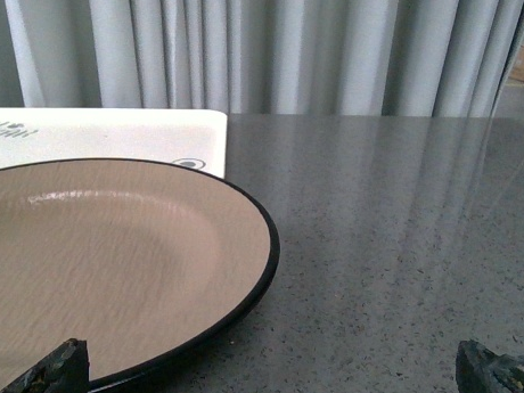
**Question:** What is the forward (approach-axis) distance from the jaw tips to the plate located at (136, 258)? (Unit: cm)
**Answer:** 14.6 centimeters

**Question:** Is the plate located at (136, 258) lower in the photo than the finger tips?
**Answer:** no

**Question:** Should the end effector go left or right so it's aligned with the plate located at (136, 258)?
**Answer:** left

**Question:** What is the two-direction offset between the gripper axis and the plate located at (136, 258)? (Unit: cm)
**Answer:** left 6.0 centimeters, then down 6.3 centimeters

